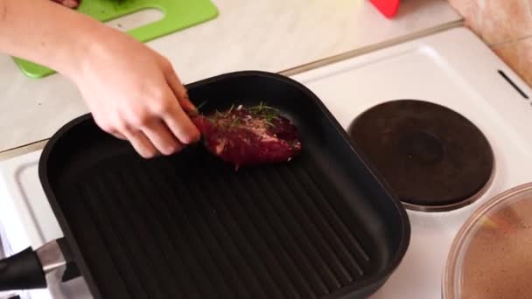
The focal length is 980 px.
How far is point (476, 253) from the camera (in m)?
0.944
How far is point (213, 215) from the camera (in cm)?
103.6
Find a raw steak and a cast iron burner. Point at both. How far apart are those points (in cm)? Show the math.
Raw steak: at (249, 135), depth ≈ 107.4 cm
Cast iron burner: at (425, 152), depth ≈ 109.9 cm
Difference in the image plane ≈ 19.9 cm
Depth difference = 109.9 - 107.4 = 2.5 cm
Distance = sqrt(difference in the image plane^2 + depth difference^2) = sqrt(19.9^2 + 2.5^2) = 20.1 cm
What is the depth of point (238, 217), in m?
1.033
